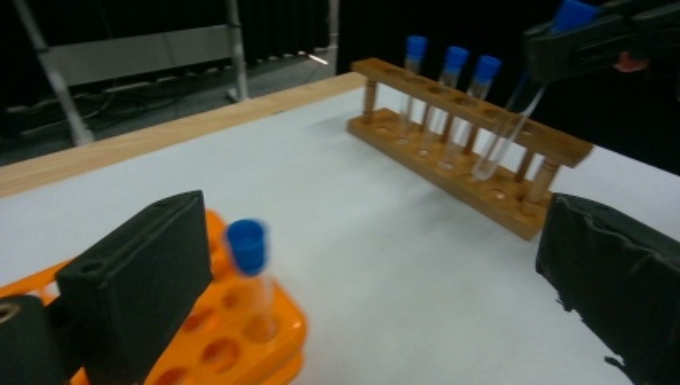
how far between the wooden rack located at [509, 196] and the blue cap located at [244, 231]
(a) 117.8 centimeters (b) 13.3 centimeters (c) 56.9 centimeters (d) 27.5 centimeters
d
Would the blue cap located at [244, 231] go between two walls 2.7 centimeters apart?
(a) Yes (b) No
a
Hey, which is nearer the camera, the wooden rack or the blue cap located at [244, 231]?
(a) the wooden rack (b) the blue cap
b
